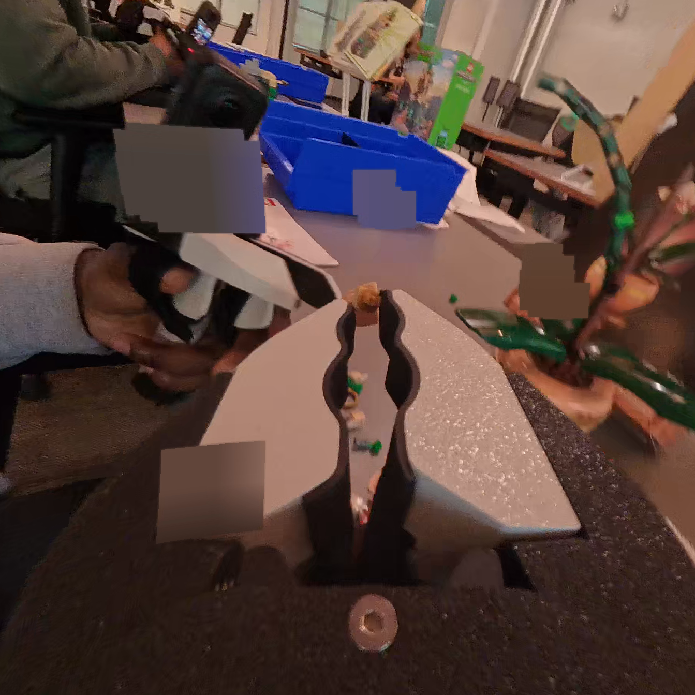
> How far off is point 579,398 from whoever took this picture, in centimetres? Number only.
25.2
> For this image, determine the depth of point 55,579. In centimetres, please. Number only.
6.1
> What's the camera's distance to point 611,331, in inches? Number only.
13.6
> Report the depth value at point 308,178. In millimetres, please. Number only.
581
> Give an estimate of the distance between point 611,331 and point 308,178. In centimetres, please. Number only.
43.0
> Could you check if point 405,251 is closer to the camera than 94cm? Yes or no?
yes
